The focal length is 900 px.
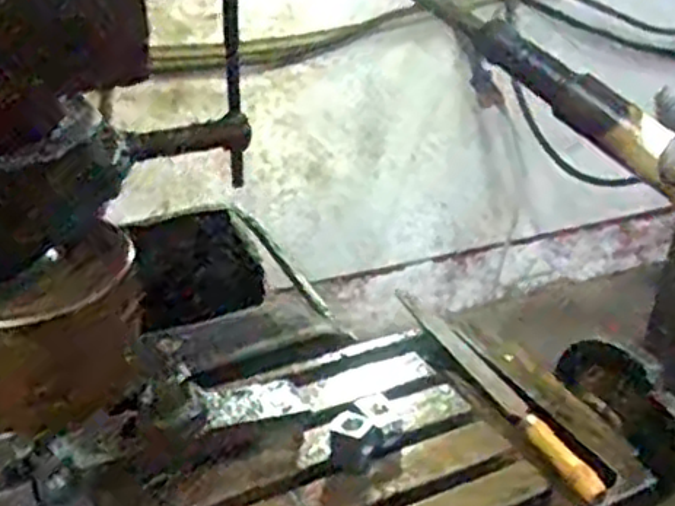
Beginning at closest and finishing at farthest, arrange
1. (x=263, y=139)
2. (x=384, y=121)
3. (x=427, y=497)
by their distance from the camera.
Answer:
(x=427, y=497)
(x=263, y=139)
(x=384, y=121)

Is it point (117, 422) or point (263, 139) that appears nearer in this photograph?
point (117, 422)

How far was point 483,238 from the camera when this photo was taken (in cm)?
241.9

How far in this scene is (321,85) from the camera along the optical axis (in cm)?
196.0

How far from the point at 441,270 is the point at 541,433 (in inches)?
68.56

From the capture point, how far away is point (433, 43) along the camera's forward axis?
6.810 feet

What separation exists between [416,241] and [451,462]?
5.488 ft

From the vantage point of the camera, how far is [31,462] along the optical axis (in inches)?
22.31

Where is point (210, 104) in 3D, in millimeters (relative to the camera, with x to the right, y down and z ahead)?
(-252, -296, 1809)

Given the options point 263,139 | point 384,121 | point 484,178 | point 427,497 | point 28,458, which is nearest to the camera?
point 28,458

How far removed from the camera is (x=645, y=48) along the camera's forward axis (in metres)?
2.31

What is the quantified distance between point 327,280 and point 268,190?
0.932 ft

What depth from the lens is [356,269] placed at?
218.4cm

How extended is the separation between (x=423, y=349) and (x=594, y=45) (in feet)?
5.49

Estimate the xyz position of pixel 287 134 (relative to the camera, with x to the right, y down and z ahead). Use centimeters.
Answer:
(-10.7, -25.5, 195.9)

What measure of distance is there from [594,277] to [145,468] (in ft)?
7.03

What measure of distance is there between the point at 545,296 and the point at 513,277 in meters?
0.15

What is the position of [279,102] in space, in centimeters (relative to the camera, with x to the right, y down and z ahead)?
(-12.3, -31.8, 191.9)

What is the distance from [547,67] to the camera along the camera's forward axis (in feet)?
1.36

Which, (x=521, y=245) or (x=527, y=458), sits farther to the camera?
(x=521, y=245)

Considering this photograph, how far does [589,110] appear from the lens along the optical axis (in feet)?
1.32

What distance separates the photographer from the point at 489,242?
242.7cm

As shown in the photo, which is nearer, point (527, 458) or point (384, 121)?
point (527, 458)
